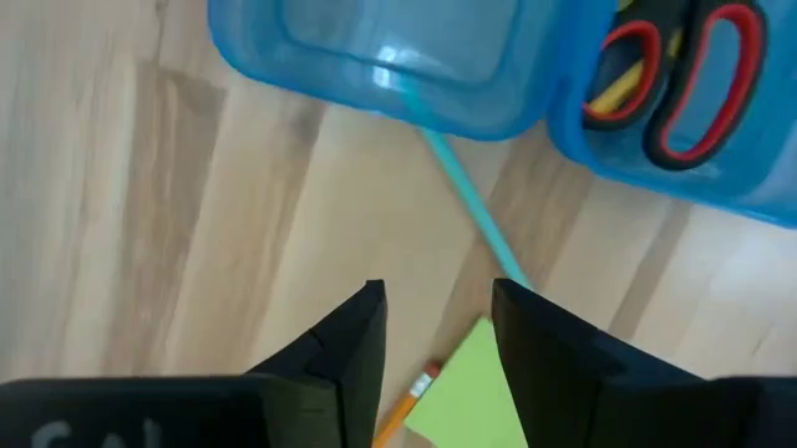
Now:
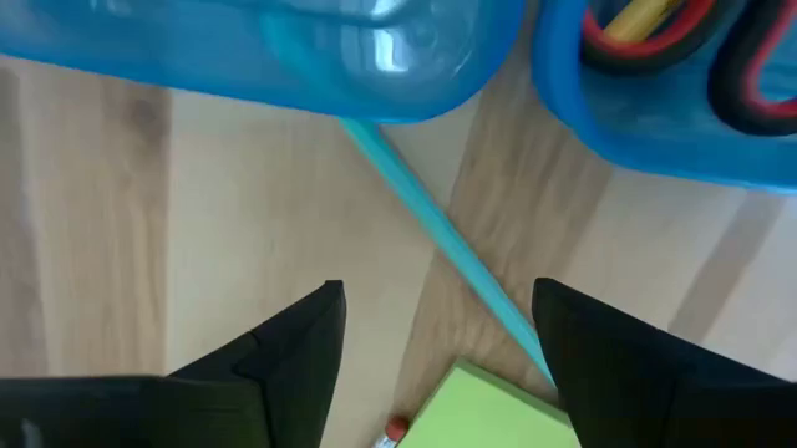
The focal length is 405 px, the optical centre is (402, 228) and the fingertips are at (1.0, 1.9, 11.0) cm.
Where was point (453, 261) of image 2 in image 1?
[488, 238]
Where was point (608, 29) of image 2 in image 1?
[590, 104]
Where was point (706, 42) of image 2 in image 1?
[642, 116]
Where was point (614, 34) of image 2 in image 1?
[593, 107]
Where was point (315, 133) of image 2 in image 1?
[410, 148]
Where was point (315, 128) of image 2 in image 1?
[411, 145]
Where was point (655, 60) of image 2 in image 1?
[614, 122]
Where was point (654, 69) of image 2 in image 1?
[615, 128]
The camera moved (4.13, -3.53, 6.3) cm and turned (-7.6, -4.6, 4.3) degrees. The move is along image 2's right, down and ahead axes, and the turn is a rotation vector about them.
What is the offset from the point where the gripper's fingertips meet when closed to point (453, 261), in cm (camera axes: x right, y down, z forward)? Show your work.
Match in image 1: (488, 238)
Lens distortion: small
With the camera's turn undone = (488, 238) rotated by (7.6, 4.6, -4.3) degrees = (522, 176)
Disparity in y = 176 − 261 = -85 px
Pixels from centre = 176 − 228 = -52 px
Depth = (focal length × move down − pixels from centre × move ahead) / disparity = (405 × (-3.53) − (-52) × 6.3) / (-85) = (-1429.65 − (-327.6)) / (-85) = -1102.05 / (-85) = 13.0 cm
Right of the camera = (x − centre x) × depth / focal length = (453 − 402) × 13.0 / 405 = 1.6 cm
Down from the camera = (y − centre y) × depth / focal length = (261 − 228) × 13.0 / 405 = 1.1 cm
Offset = (right, down, depth) − fingertips = (1.6, 1.1, 13.0) − (1.0, 1.9, 11.0) = (0.6, -0.8, 2.0) cm
Between the fingers? no
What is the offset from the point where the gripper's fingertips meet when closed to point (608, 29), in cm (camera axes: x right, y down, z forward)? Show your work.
Match in image 1: (590, 104)
Lens distortion: small
With the camera's turn undone = (590, 104) rotated by (7.6, 4.6, -4.3) degrees = (630, 19)
Disparity in x = 630 − 608 = 22 px
Pixels from centre = 630 − 402 = 228 px
Depth = (focal length × move right − pixels from centre × move ahead) / disparity = (405 × 4.13 − 228 × 6.3) / 22 = (1672.65 − 1436.4) / 22 = 236.25 / 22 = 10.7 cm
Right of the camera = (x − centre x) × depth / focal length = (608 − 402) × 10.7 / 405 = 5.4 cm
Down from the camera = (y − centre y) × depth / focal length = (29 − 228) × 10.7 / 405 = -5.3 cm
Offset = (right, down, depth) − fingertips = (5.4, -5.3, 10.7) − (1.0, 1.9, 11.0) = (4.4, -7.2, -0.3) cm
Between the fingers? no
